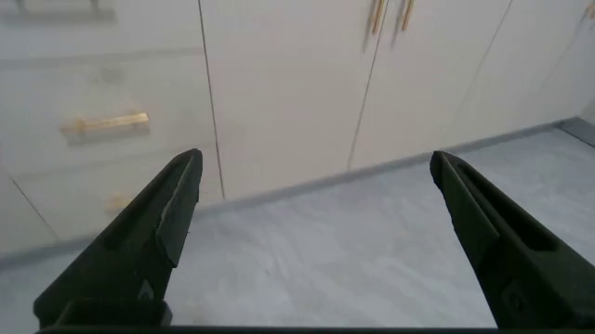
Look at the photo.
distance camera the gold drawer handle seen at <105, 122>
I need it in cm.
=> I'd say 61.7 centimetres.
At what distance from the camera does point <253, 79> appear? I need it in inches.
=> I'd estimate 27.4 inches.
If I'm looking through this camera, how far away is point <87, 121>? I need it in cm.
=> Close to 60.1 centimetres.
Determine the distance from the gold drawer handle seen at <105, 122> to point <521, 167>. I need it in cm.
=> Around 148.5 centimetres.
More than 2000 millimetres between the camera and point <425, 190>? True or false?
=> false
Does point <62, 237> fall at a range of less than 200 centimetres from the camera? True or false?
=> true
